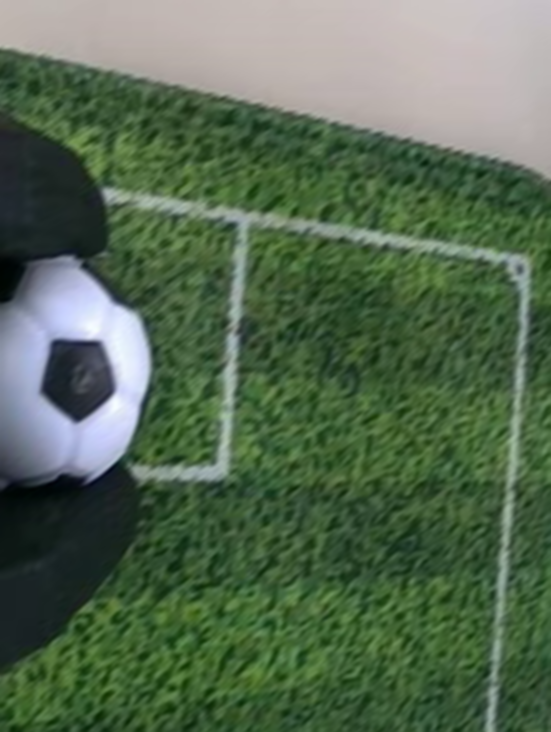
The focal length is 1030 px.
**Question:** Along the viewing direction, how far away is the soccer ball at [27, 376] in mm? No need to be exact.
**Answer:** 78

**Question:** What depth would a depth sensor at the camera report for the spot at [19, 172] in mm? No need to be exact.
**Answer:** 73

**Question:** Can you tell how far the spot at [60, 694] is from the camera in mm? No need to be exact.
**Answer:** 105

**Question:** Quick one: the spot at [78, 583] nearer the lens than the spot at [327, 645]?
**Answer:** Yes

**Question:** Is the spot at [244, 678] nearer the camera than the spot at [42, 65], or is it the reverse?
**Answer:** spot at [42, 65]

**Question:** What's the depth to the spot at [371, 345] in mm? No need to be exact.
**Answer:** 126

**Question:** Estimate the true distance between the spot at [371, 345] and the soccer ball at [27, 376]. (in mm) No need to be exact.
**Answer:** 57

